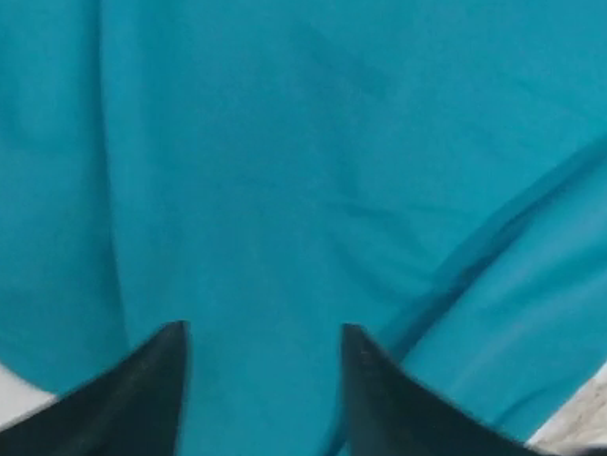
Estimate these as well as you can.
How far back from the lens is point [172, 232]? Answer in cm. Return JSON.
Answer: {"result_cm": 25.3}
Camera-wise, point [596, 316] or point [81, 119], which is closer? Return JSON.
Answer: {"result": "point [81, 119]"}
Is point [458, 161] less than 10 cm from the camera? Return JSON.
Answer: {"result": false}
What distance separates point [84, 190] from the camera? Answer in cm. Return JSON.
Answer: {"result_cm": 24.4}
does point [530, 398] sit further than 40 cm away from the lens
Return JSON.
Answer: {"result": false}
Depth reading at point [582, 43]? Answer in cm. Return JSON.
Answer: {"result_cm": 27.3}
